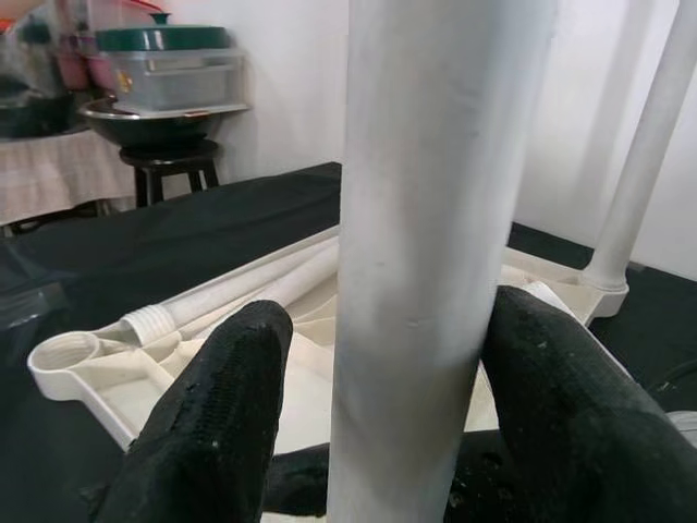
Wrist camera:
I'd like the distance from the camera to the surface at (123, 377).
About 384 mm
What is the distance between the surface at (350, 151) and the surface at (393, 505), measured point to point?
About 71 mm
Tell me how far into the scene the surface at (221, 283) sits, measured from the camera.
About 495 mm
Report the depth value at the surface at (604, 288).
About 527 mm
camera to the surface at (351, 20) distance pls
About 65 mm
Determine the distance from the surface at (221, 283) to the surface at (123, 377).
About 144 mm
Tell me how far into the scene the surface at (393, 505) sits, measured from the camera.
About 92 mm
